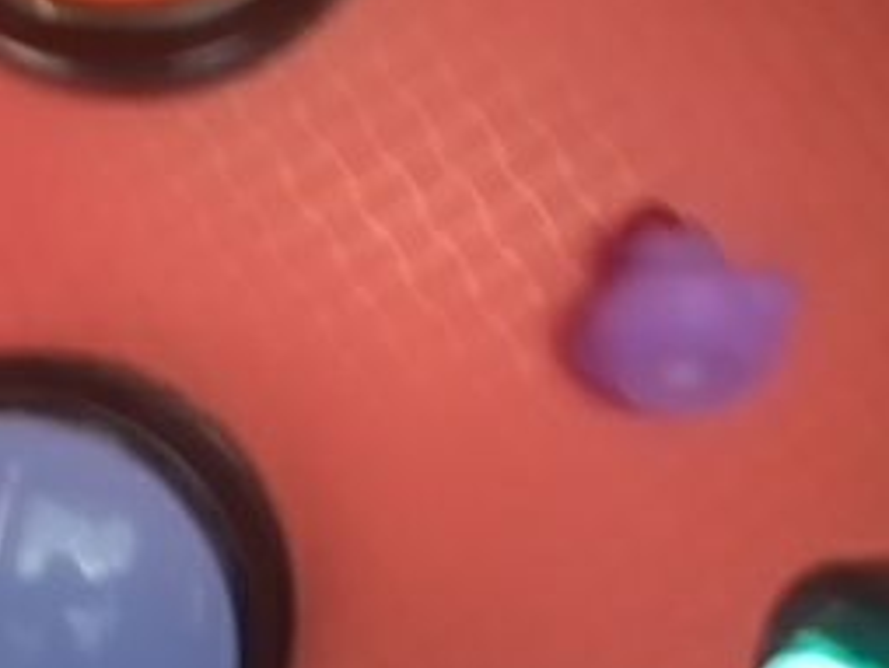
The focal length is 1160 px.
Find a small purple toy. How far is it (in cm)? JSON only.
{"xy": [680, 330], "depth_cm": 17.6}
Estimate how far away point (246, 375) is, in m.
0.197
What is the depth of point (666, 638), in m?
0.201
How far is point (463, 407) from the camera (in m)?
0.199
